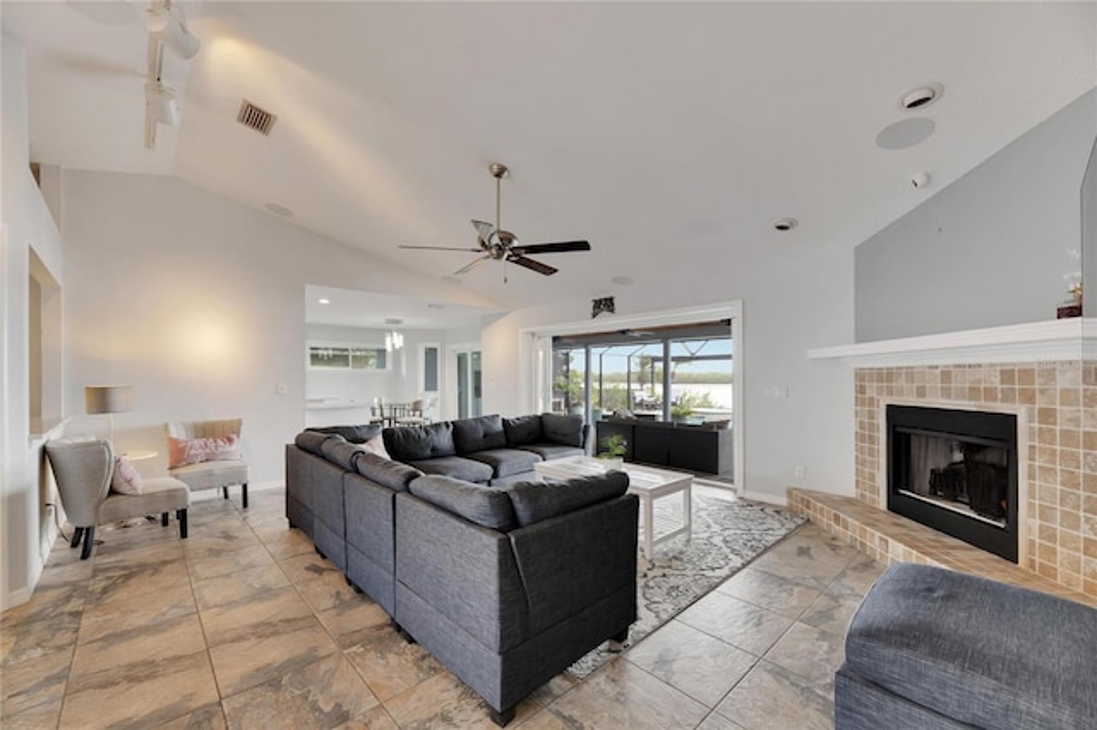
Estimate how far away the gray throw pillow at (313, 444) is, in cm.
359.1
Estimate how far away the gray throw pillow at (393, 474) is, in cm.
256.1
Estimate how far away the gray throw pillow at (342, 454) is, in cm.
308.0
